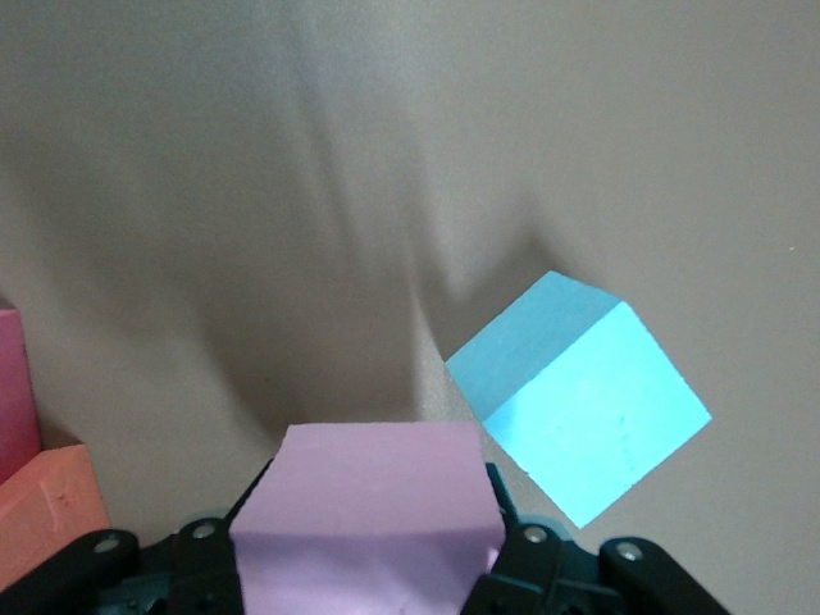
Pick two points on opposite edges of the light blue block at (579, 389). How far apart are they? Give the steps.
True size ≈ 6.0 cm
Edge pixels: (506, 451), (649, 331)
Size in the image = √((649 - 506)² + (451 - 331)²) = 187 px
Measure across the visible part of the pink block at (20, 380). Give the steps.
True size ≈ 5.6 cm
Edge pixels: (20, 322), (20, 468)
Size in the image = 468 - 322 = 146 px
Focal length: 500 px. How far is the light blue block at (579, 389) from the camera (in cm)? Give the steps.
Depth = focal length × true size / size in the image = 500 × 6.0 / 187 = 16.0 cm
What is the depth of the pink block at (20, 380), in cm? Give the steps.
Depth = focal length × true size / size in the image = 500 × 5.6 / 146 = 19.2 cm
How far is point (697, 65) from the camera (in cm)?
19.8
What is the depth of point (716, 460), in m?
0.246
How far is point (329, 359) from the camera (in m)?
0.208
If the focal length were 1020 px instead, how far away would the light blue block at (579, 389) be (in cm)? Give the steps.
Depth = focal length × true size / size in the image = 1020 × 6.0 / 187 = 32.7 cm
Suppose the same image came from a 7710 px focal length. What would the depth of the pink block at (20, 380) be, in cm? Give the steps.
Depth = focal length × true size / size in the image = 7710 × 5.6 / 146 = 295.7 cm
